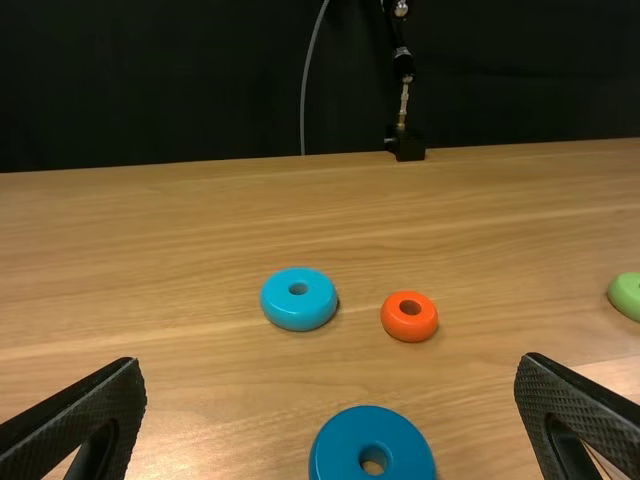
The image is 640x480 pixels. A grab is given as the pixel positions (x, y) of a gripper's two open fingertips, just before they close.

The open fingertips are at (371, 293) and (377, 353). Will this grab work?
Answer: No

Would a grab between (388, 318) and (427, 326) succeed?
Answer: No

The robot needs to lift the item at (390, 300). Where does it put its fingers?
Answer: [[366, 313], [450, 332]]

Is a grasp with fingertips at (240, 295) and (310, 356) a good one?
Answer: No

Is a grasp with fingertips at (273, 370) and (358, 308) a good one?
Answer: No

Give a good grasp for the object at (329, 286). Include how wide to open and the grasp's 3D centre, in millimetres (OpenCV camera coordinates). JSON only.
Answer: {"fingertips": [[248, 306], [349, 303]], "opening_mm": 81, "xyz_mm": [-20, 54, 319]}

